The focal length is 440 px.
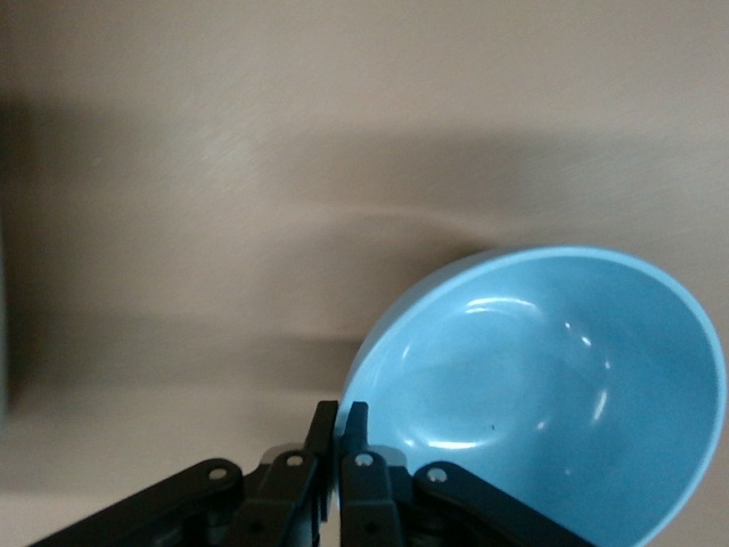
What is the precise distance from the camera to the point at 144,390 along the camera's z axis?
7.69 inches

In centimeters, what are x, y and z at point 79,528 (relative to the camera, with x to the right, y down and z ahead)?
(-6.0, 5.2, 9.1)

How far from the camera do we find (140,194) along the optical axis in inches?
6.84

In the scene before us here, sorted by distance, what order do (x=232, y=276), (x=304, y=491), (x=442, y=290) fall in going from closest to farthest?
(x=304, y=491) < (x=442, y=290) < (x=232, y=276)

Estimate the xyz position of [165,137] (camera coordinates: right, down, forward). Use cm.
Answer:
(-7.8, -5.4, 16.9)

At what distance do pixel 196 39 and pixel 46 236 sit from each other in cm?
9.9

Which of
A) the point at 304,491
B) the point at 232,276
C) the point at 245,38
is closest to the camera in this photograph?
the point at 304,491

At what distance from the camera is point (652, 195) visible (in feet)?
0.59

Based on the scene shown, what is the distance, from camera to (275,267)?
0.18 meters

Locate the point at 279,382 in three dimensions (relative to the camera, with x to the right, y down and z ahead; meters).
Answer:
(-0.039, 0.046, 0.197)

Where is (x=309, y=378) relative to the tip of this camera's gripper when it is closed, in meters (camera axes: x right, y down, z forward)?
(-0.016, -0.018, 0.032)

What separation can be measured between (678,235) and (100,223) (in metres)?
0.24

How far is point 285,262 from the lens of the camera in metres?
0.18

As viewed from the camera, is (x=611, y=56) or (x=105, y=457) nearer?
(x=611, y=56)

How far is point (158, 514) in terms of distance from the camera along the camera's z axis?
0.311 feet

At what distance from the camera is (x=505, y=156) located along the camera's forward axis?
0.574 ft

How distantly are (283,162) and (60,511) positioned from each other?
19.8 cm

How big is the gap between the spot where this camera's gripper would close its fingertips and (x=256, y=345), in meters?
0.06

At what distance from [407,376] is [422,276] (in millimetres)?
43

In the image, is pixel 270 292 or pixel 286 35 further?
pixel 270 292

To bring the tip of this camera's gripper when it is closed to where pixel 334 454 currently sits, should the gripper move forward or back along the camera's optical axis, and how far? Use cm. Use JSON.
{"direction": "back", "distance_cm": 2.7}

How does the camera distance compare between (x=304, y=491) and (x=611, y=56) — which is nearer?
(x=304, y=491)

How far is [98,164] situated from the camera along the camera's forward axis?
17.0 cm

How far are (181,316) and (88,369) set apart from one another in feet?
0.16

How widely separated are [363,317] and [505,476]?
0.09 metres

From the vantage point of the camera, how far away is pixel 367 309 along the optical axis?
189 mm

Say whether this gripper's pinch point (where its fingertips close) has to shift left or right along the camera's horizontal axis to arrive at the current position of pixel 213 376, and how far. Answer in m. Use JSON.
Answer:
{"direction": "left", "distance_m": 0.058}
